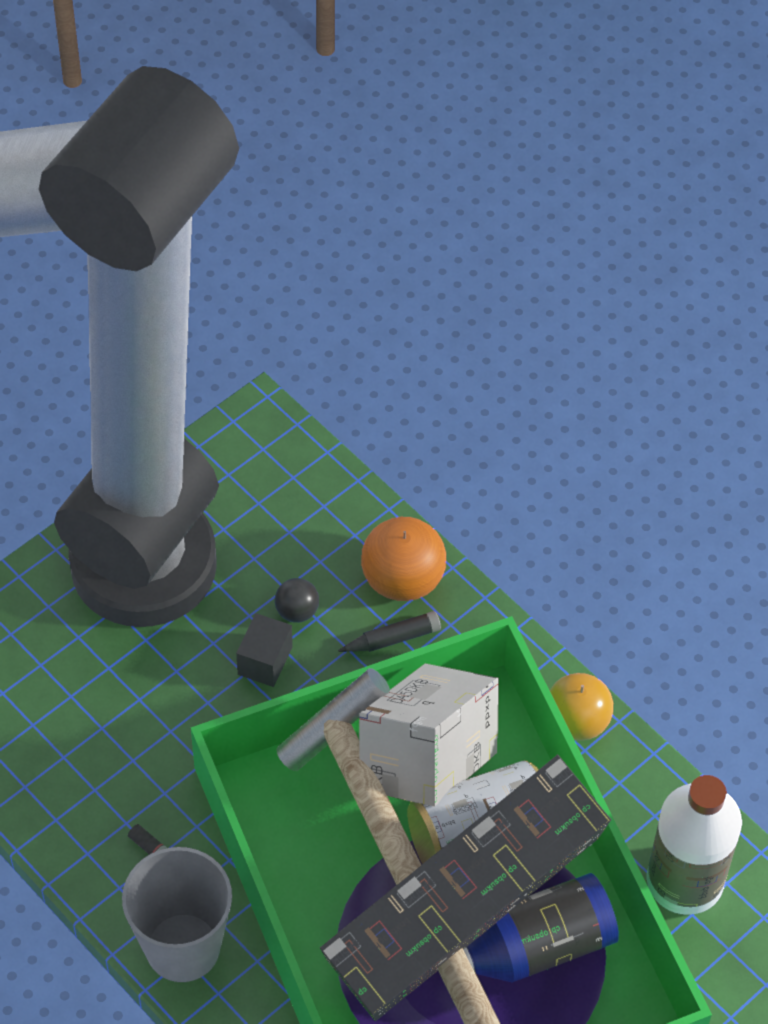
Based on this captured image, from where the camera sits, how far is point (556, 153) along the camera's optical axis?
3855mm

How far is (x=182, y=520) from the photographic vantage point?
2323 mm

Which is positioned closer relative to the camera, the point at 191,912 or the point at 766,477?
the point at 191,912

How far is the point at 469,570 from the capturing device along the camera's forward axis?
243.7 centimetres

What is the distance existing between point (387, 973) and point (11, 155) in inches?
26.43

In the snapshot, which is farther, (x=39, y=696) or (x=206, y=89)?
(x=206, y=89)

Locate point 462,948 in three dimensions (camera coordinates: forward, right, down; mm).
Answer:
(2114, 63, 349)

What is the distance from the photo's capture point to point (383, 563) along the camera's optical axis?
7.769 feet

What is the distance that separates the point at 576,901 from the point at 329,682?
292 millimetres

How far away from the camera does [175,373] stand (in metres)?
2.12

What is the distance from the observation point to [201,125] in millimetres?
1907

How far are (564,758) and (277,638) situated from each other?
0.28 meters

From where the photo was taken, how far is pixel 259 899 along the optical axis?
2.19m

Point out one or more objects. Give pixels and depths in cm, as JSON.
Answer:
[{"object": "box", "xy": [466, 887], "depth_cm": 200.8}]

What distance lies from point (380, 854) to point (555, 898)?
7.07 inches

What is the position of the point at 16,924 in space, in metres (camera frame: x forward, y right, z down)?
(3.184, -0.442, 0.497)

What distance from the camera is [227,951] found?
2229 mm

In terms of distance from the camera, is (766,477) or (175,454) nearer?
(175,454)
